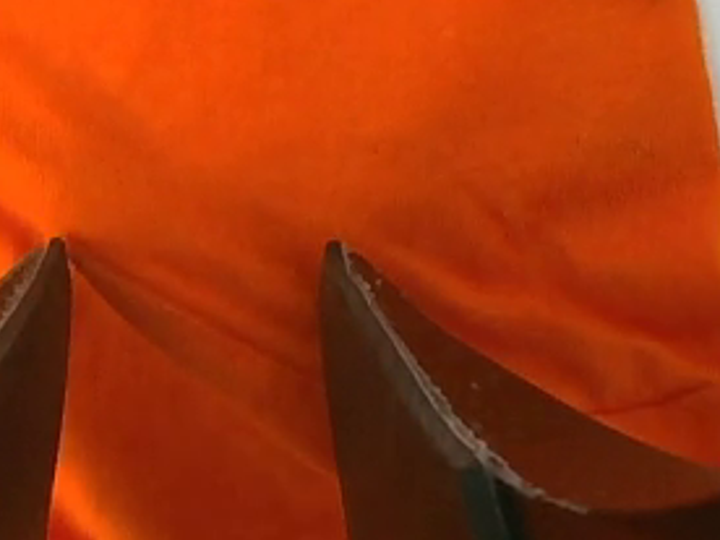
| closer: pixel column 105, row 319 or pixel column 491, row 408 | pixel column 491, row 408 |
| nearest pick (pixel column 463, row 483, pixel column 554, row 63) | pixel column 463, row 483 |
| depth to pixel column 663, row 199 | 15.1cm |
| pixel column 403, row 207 depth | 15.2cm |
| viewer distance to pixel column 426, row 457 | 8.6cm |
| pixel column 463, row 483 → pixel column 403, row 207 length | 8.1cm |
